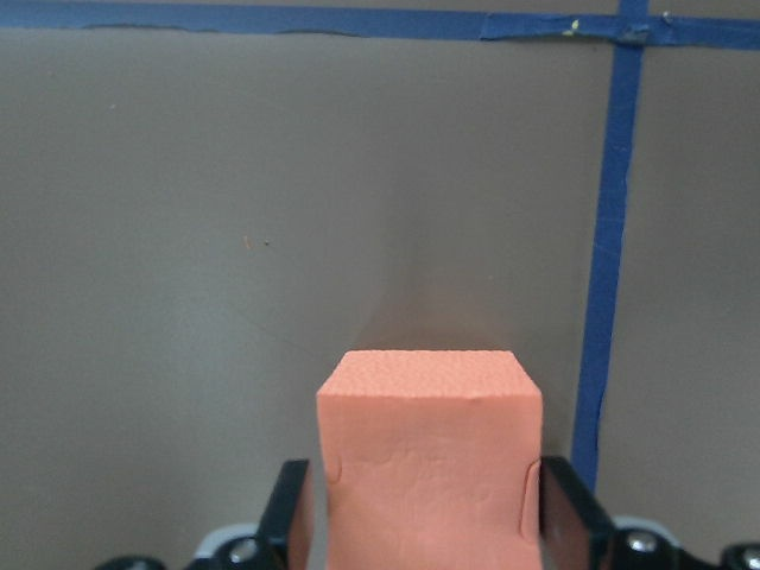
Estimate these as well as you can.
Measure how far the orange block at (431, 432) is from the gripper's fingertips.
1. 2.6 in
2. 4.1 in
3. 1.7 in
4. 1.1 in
4
